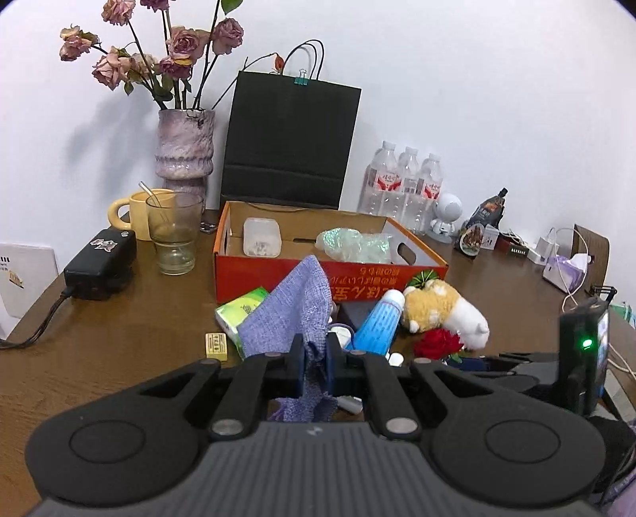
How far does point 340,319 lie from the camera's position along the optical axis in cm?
35.0

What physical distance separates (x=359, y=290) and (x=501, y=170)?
70.5cm

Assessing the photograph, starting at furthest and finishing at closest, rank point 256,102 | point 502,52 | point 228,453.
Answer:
point 502,52 → point 256,102 → point 228,453

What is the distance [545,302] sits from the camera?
530mm

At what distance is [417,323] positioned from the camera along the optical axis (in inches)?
13.51

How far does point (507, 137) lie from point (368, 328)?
0.807 metres

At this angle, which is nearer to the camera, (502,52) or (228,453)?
(228,453)

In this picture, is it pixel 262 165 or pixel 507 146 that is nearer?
pixel 262 165

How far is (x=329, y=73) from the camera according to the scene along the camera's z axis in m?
0.583

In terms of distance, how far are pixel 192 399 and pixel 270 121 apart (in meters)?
0.565

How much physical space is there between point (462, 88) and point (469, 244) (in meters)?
0.428

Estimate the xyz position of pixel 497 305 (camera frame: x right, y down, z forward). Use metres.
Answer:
(0.336, 0.070, 0.481)

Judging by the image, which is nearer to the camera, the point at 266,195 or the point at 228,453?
the point at 228,453

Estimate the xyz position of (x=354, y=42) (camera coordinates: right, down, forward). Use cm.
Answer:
(8.8, -53.0, 54.9)

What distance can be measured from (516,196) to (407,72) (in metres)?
0.539

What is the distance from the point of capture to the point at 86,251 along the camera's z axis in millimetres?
323

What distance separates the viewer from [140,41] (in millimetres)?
455

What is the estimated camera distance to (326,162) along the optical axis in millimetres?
581

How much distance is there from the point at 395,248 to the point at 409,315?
229 millimetres

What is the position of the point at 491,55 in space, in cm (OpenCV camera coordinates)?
(49.5, -60.4, 56.9)

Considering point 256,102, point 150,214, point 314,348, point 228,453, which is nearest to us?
point 228,453

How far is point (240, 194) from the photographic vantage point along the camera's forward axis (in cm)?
58.8

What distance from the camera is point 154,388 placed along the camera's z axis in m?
0.072
